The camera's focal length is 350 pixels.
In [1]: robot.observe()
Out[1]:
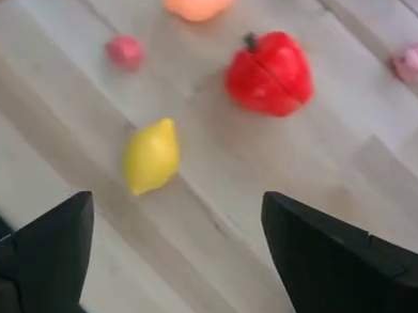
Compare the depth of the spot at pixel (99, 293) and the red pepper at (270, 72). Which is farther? the spot at pixel (99, 293)
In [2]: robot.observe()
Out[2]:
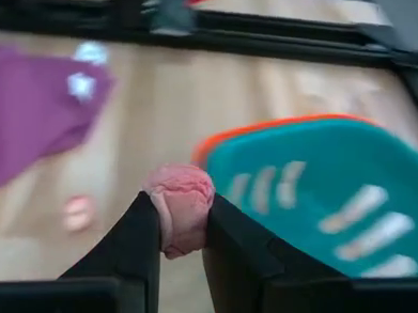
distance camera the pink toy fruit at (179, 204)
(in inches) around 3.9 inches
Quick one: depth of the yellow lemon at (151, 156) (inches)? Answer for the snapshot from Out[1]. around 10.0 inches
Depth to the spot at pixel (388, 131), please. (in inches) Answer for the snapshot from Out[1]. around 11.7 inches
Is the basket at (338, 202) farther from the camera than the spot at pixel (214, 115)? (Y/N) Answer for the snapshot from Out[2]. N
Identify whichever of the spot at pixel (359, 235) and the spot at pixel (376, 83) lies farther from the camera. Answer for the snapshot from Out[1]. the spot at pixel (376, 83)
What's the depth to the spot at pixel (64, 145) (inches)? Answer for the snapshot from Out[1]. around 11.2 inches
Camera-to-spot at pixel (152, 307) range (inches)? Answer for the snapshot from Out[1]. around 11.5 inches
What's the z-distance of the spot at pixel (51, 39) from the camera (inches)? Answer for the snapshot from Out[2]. around 16.9 inches
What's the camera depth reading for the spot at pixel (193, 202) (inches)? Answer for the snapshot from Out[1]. around 11.5 inches
